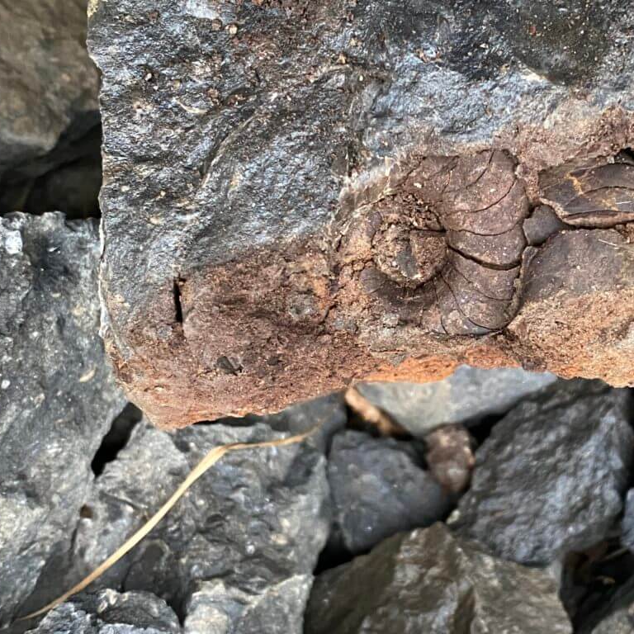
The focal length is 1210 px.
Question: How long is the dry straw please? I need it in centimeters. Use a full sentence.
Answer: Judging from the image, the dry straw is about 9 cm long.

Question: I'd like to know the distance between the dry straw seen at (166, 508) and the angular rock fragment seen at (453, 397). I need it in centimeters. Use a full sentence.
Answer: In the real scene, the dry straw seen at (166, 508) and the angular rock fragment seen at (453, 397) are separated by 9 cm, point to point.

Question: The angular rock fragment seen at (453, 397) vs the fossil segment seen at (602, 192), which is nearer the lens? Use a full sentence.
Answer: Depth-wise, of the angular rock fragment seen at (453, 397) and the fossil segment seen at (602, 192), the nearer is the fossil segment.

